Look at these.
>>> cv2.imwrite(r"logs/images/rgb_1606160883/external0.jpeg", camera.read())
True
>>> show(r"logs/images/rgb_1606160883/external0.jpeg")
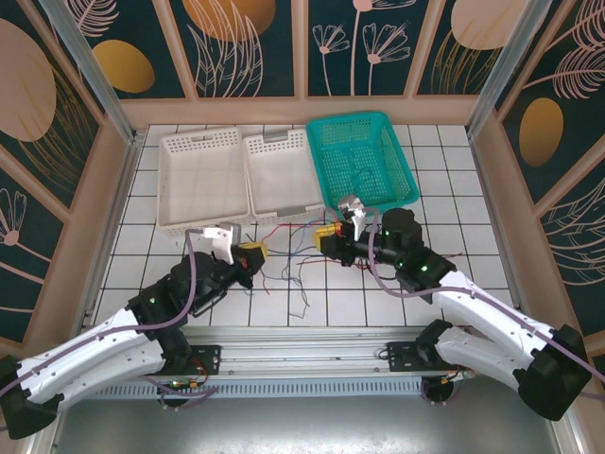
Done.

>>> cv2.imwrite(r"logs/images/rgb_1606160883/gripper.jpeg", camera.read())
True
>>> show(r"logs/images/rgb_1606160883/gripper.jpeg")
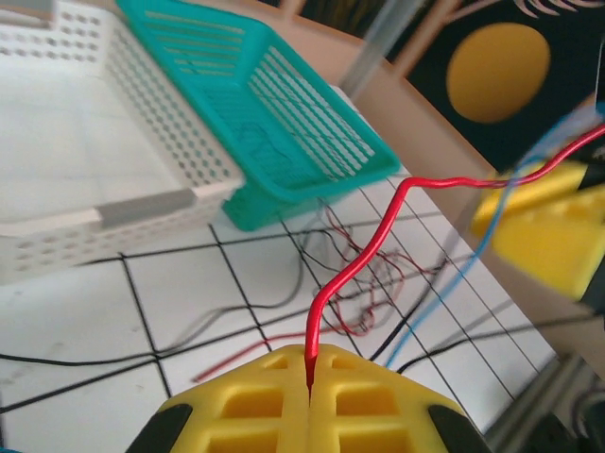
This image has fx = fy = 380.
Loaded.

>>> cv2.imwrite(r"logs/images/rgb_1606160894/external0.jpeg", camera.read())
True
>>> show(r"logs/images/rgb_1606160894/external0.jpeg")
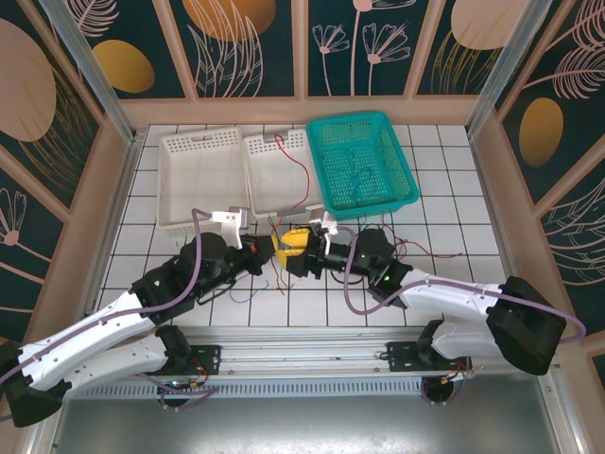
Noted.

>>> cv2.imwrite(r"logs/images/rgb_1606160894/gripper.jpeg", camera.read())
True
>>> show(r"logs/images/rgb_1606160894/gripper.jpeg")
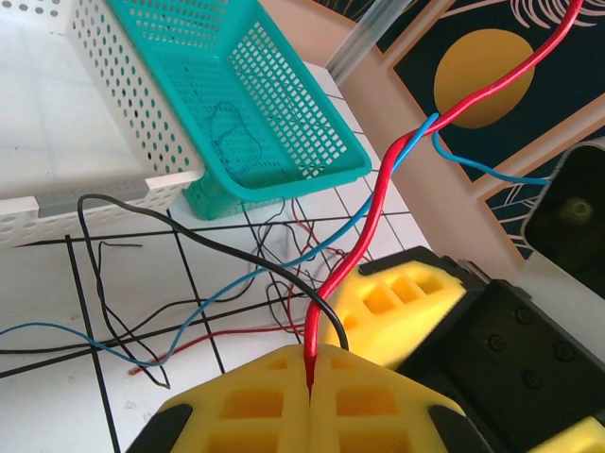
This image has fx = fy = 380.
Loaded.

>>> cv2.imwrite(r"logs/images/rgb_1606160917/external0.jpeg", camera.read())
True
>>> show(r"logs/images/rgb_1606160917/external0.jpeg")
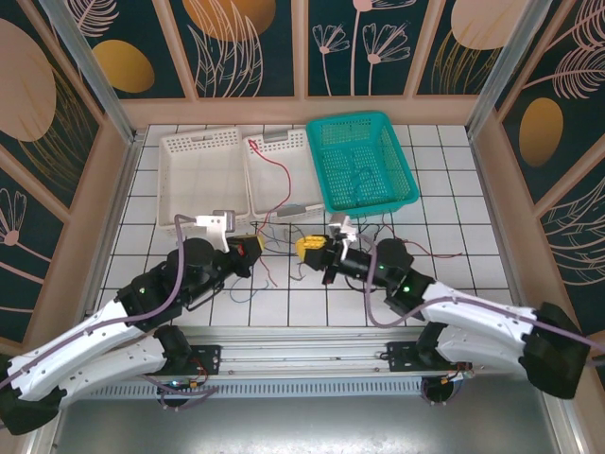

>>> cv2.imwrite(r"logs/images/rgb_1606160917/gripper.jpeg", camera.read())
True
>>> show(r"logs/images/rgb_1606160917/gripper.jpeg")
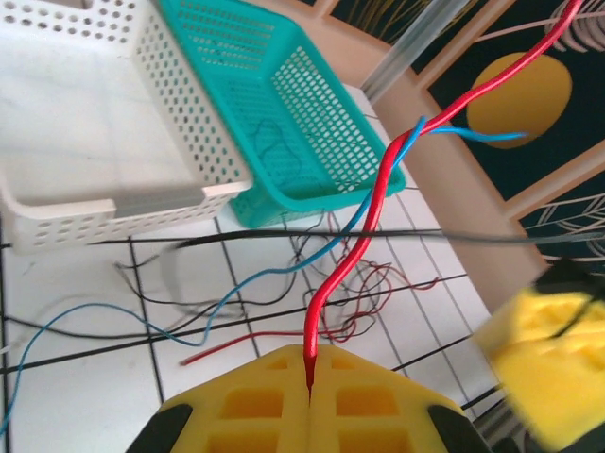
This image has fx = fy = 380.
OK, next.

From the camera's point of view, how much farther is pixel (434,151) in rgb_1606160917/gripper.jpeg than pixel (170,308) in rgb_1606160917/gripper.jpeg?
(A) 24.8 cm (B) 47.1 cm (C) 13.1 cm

B

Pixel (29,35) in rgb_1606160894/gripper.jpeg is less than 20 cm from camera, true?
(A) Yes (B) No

B

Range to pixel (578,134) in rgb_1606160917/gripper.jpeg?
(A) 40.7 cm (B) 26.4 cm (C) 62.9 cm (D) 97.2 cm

C

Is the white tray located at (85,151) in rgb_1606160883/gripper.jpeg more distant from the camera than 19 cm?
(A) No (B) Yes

B

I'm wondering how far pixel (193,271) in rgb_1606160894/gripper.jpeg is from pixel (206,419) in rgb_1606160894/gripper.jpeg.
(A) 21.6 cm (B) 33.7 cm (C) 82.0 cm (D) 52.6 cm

B

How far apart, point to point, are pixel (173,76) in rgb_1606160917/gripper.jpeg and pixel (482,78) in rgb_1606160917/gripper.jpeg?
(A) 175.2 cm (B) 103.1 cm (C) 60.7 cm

C

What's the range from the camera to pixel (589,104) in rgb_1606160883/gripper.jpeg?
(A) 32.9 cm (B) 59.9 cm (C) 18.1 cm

B

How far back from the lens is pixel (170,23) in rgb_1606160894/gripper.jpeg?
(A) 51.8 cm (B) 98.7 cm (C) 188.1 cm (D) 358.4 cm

A

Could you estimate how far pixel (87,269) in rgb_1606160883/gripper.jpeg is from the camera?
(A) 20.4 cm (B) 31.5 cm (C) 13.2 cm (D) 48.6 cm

B

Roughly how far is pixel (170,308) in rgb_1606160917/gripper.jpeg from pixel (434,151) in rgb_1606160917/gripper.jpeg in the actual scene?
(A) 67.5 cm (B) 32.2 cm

A

